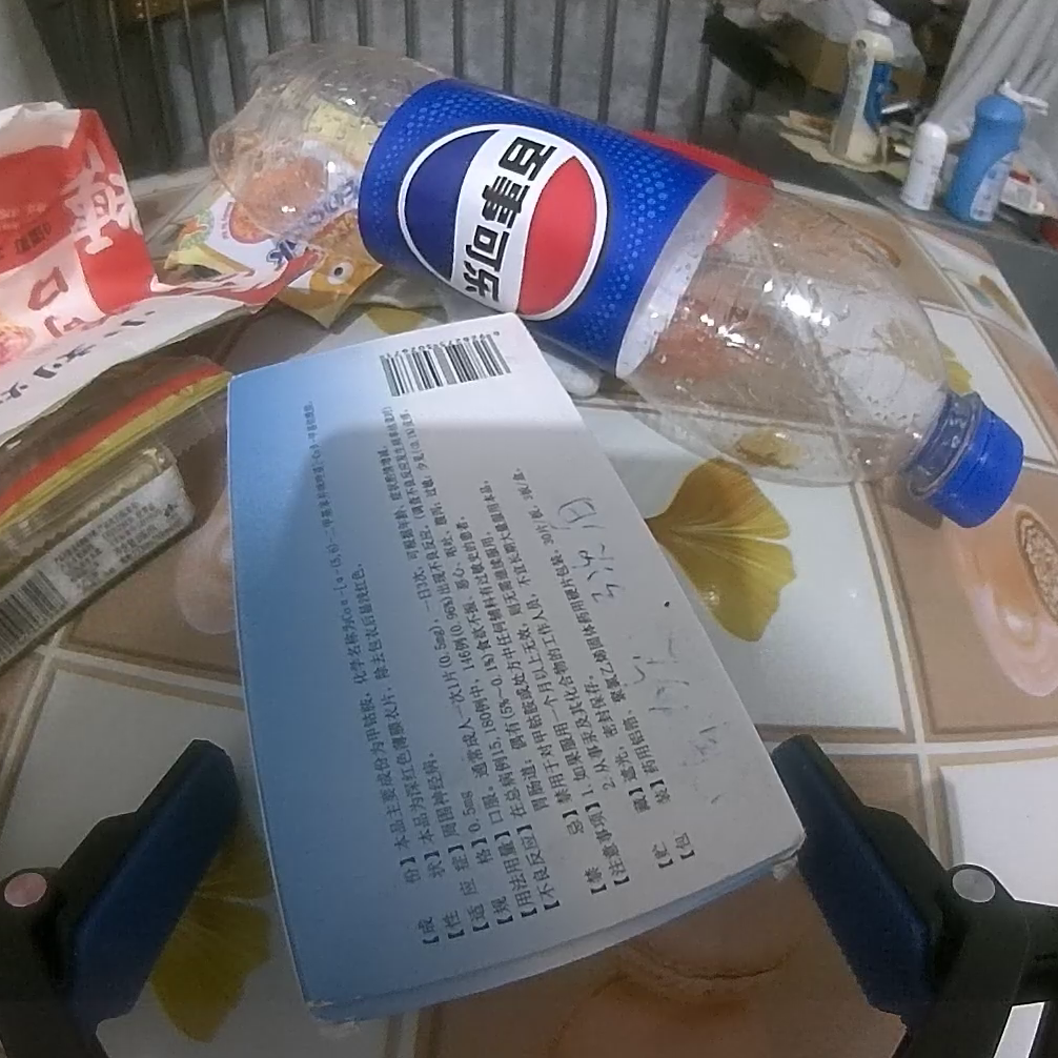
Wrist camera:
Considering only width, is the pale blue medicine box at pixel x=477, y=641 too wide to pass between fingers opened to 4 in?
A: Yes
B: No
B

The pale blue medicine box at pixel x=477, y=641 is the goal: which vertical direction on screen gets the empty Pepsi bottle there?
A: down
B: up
A

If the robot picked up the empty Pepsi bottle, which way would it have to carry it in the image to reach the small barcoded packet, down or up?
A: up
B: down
B

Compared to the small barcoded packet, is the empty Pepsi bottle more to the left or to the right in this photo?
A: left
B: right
B

